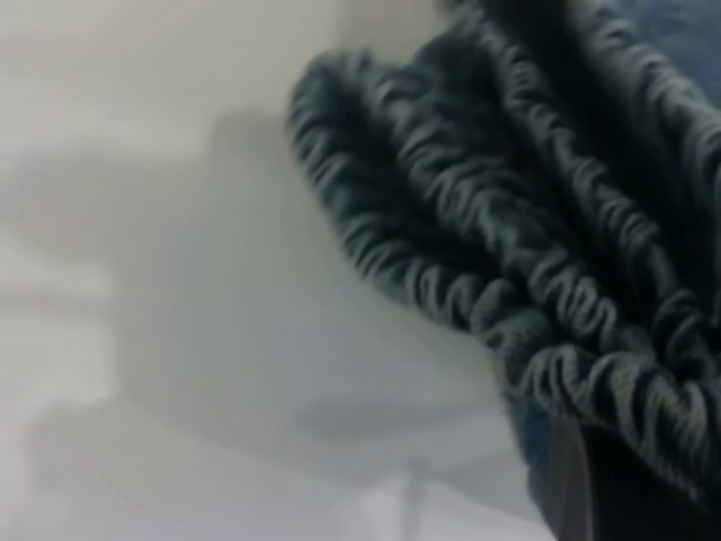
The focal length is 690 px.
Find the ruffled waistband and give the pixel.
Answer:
(507, 258)

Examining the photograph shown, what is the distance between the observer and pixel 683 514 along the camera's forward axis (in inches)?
3.49
